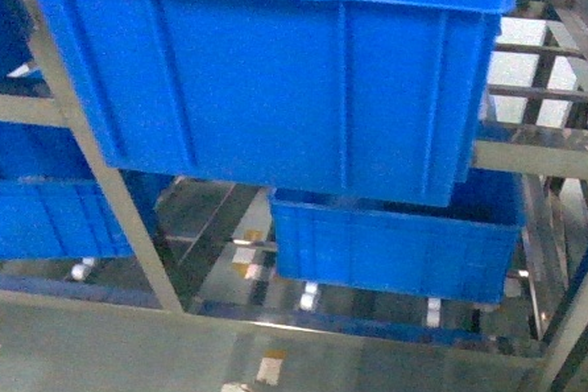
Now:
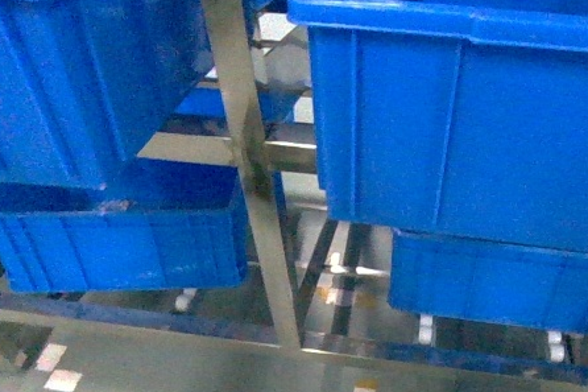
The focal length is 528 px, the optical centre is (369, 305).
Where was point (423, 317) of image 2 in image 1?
[309, 284]
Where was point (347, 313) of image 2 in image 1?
[263, 287]
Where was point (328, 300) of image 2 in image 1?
[248, 274]
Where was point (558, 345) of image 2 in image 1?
[435, 311]
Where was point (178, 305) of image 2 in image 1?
[74, 273]
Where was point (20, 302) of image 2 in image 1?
out of view
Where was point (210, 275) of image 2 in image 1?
[104, 244]
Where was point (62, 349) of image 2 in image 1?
out of view
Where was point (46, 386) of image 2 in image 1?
out of view
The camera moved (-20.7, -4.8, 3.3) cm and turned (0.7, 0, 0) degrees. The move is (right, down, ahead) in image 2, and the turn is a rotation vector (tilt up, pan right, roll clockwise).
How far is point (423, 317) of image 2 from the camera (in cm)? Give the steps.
Same point in image 1: (309, 284)
Lens distortion: small
Corrected for the turn = (309, 284) rotated by (-0.7, 0, 0) degrees = (309, 290)
Disparity in x = 309 - 423 = -114 px
Pixels from centre = 309 - 369 = -60 px
Depth = (focal length · move right - pixels from centre · move ahead) / disparity = (528 · (-20.7) - (-60) · 3.3) / (-114) = (-10929.6 - (-198)) / (-114) = -10731.6 / (-114) = 94.1 cm
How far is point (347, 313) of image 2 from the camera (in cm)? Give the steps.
Same point in image 1: (263, 287)
Lens distortion: small
Corrected for the turn = (263, 287) rotated by (-0.7, 0, 0) degrees = (263, 293)
Disparity in x = 263 - 347 = -84 px
Pixels from centre = 263 - 369 = -106 px
Depth = (focal length · move right - pixels from centre · move ahead) / disparity = (528 · (-20.7) - (-106) · 3.3) / (-84) = (-10929.6 - (-349.8)) / (-84) = -10579.8 / (-84) = 125.9 cm
